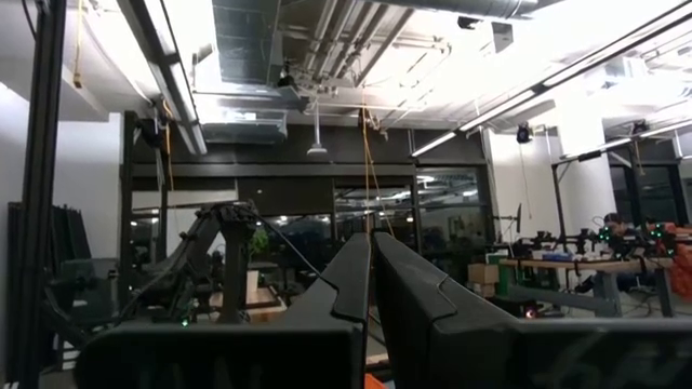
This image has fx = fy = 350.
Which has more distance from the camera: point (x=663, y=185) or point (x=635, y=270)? point (x=663, y=185)
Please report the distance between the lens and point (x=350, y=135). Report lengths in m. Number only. 5.17
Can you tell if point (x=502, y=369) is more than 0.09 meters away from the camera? no
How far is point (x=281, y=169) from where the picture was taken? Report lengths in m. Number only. 4.88
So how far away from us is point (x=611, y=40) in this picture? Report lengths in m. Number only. 2.49
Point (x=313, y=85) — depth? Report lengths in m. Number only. 3.76
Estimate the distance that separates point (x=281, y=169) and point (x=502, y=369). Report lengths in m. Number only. 4.94
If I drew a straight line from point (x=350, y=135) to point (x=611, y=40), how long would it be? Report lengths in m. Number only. 3.25
